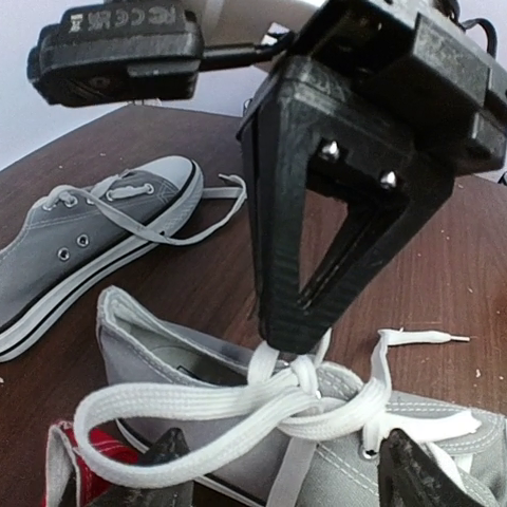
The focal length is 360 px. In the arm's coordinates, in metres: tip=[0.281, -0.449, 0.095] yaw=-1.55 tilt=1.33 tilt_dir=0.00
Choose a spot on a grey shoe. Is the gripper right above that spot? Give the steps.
Grey shoe: pixel (1, 301)
Spot straight below the gripper: (277, 485)
Error right in the image ≈ -0.166 m
Error up in the image ≈ 0.074 m
Image right, in the arm's axes = (cos(yaw), sin(yaw)) = (cos(-1.55), sin(-1.55)) = (0.021, -1.000)
Image up, in the arm's axes = (-sin(yaw), cos(yaw)) = (1.000, 0.021)
Move = error right × image right + error up × image up = -0.166 × (0.021, -1.000) + 0.074 × (1.000, 0.021) = (0.071, 0.168) m
Target = tip + move = (0.281, -0.449) + (0.071, 0.168) = (0.352, -0.281) m
Distance to move = √(0.071² + 0.168²) = 0.182 m
Lined up (within 0.02 m)? 0.182 ≥ 0.02, so no
